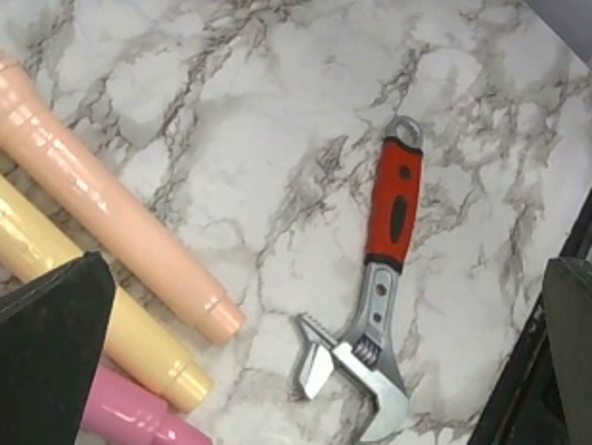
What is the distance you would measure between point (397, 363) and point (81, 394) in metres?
0.410

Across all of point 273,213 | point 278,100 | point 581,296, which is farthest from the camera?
point 278,100

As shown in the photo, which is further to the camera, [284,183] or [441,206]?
[441,206]

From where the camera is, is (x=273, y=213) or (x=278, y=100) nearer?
(x=273, y=213)

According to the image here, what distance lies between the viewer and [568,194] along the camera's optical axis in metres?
0.668

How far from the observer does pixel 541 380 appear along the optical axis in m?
0.578

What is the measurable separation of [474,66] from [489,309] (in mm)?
231

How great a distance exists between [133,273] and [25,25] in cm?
18.0

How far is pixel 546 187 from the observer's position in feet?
2.168

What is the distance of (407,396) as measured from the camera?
20.01 inches

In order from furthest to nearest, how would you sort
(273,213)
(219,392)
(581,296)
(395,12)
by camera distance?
(395,12), (273,213), (219,392), (581,296)

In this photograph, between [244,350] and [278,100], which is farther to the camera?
[278,100]

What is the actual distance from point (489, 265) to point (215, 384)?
25.1cm

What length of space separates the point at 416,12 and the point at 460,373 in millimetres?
322

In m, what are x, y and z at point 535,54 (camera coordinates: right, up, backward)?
(0.238, 0.166, -0.721)

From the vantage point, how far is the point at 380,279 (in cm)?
53.6

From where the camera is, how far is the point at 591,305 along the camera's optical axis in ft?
0.384

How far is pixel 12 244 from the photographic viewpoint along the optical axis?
16.36 inches

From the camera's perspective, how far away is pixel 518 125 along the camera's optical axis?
0.672m

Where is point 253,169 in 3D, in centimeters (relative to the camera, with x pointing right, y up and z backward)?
(-2.9, 3.8, -53.5)

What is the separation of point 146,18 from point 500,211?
32.3 cm

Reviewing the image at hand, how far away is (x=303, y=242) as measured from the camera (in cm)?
53.1

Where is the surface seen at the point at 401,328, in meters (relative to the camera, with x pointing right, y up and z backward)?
(0.077, -0.076, -0.541)
